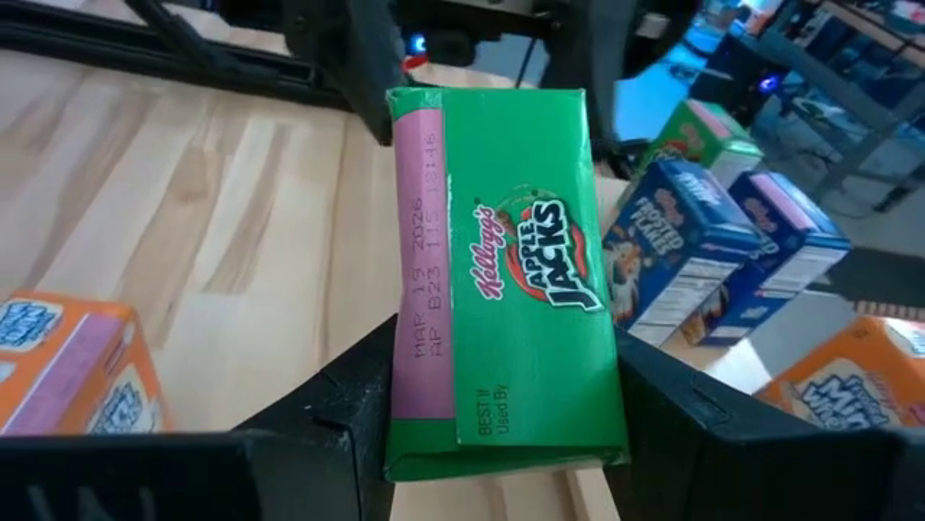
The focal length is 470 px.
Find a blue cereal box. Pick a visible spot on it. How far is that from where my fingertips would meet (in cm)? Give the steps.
Where the fingertips would meet: at (505, 336), depth ≈ 10.9 cm
Blue cereal box: at (682, 236), depth ≈ 28.2 cm
Forward = object depth - fingertip depth = 28.2 - 10.9 = 17.3 cm
Right of the fingertips ≈ 12.4 cm
Down from the fingertips ≈ -3.0 cm
Straight-line distance = √(forward² + right² + down²) = √(17.3² + 12.4² + (-3.0)²) = 21.5 cm
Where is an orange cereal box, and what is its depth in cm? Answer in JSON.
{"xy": [853, 388], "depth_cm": 24.8}
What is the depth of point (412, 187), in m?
0.089
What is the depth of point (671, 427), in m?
0.066
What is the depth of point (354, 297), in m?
0.372
